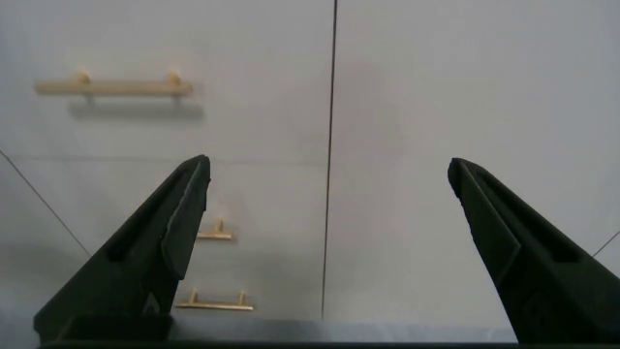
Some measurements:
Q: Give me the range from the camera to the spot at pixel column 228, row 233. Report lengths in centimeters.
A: 44.8 centimeters.
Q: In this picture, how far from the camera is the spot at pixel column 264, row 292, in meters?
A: 0.606 meters.
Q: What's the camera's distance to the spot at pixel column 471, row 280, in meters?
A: 0.574 meters.
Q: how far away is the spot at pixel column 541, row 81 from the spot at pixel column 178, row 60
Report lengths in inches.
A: 13.1 inches.
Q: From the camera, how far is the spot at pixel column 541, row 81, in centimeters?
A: 28.8 centimeters.
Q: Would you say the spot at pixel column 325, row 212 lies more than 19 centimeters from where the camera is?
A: Yes.
